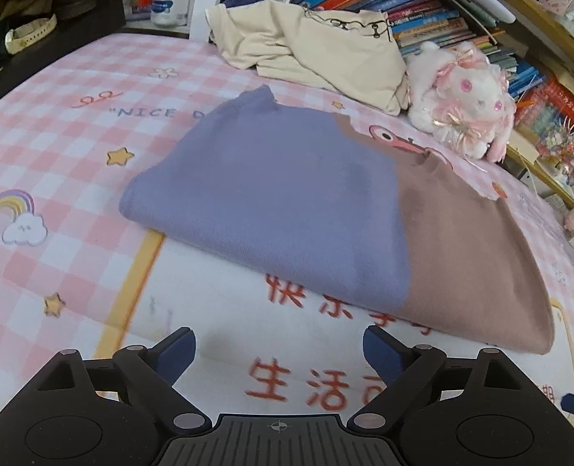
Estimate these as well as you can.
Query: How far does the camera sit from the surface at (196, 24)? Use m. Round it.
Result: 0.43 m
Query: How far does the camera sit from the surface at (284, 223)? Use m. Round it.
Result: 0.21 m
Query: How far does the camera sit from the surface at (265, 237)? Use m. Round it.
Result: 0.20 m
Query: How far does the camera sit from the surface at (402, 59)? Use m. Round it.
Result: 0.43 m
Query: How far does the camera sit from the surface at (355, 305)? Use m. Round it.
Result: 0.21 m
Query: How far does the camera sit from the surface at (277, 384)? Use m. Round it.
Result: 0.16 m
